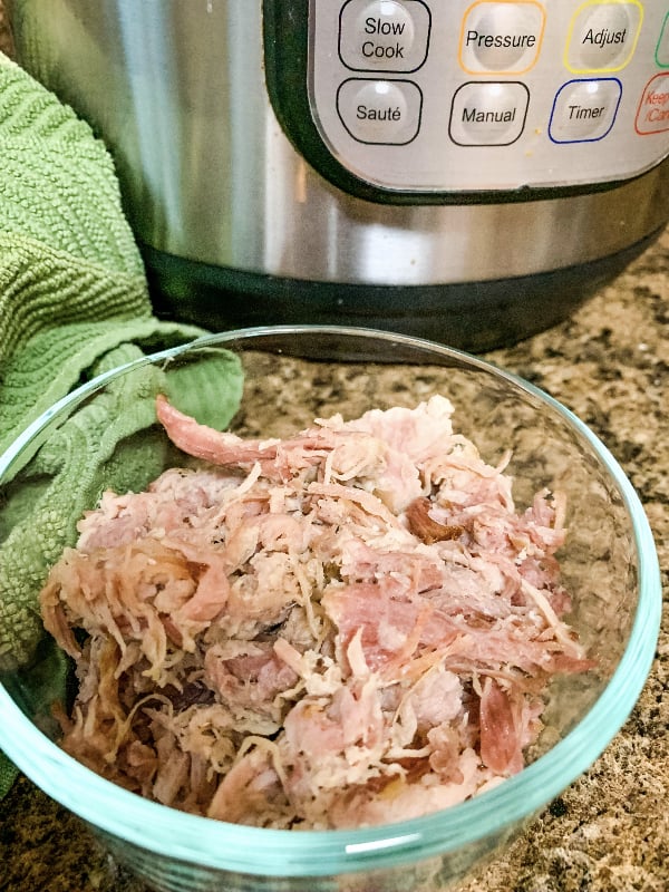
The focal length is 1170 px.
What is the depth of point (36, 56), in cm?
39.0
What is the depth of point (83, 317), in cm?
40.1
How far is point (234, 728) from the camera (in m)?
0.30
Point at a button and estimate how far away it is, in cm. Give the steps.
Location: (380, 110)
Opposite edges: (337, 103), (419, 117)
Span in the image = sqrt((419 - 337)^2 + (117 - 103)^2) = 83 px
True span ≈ 2.5 cm
Depth = focal length * true span / span in the image = 1170 * 2.5 / 83 = 35.2 cm
